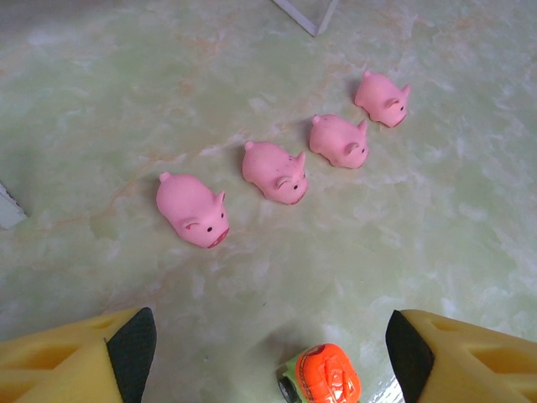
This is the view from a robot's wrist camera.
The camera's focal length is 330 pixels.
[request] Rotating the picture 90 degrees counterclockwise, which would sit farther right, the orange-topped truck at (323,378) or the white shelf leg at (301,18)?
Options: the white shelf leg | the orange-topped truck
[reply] the orange-topped truck
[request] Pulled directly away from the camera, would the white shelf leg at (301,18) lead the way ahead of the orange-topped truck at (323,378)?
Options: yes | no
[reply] yes
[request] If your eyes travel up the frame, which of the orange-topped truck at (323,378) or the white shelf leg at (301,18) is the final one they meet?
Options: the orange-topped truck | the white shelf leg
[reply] the white shelf leg
